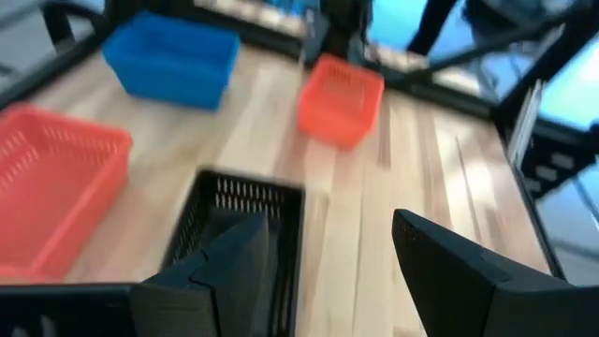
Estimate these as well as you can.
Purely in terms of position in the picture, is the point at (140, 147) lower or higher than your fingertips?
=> Higher.
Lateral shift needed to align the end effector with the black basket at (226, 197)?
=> Left: 9.4cm.
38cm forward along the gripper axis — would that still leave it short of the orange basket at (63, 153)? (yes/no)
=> No.
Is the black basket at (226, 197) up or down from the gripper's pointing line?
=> Down.
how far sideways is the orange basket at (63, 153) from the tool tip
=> Left: 27.2cm.
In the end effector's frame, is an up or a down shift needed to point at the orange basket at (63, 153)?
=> Down.
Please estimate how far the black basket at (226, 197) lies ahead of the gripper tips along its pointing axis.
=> 20.5cm.
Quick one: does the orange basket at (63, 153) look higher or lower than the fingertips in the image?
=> Higher.
